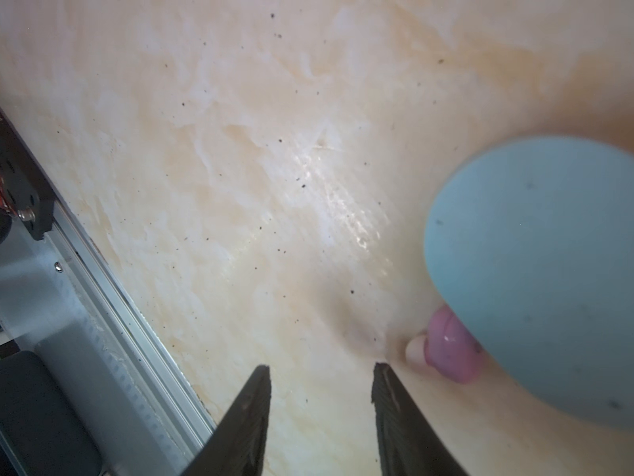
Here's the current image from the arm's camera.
<question>To get the blue case at (574, 268) out of the picture by the longest sideways route, do I slide it right or left?</question>
<answer>Left</answer>
<question>After a left-right mirror of this image, would the off-centre earbud at (451, 350) sit in the left or right half?</question>
<answer>Left</answer>
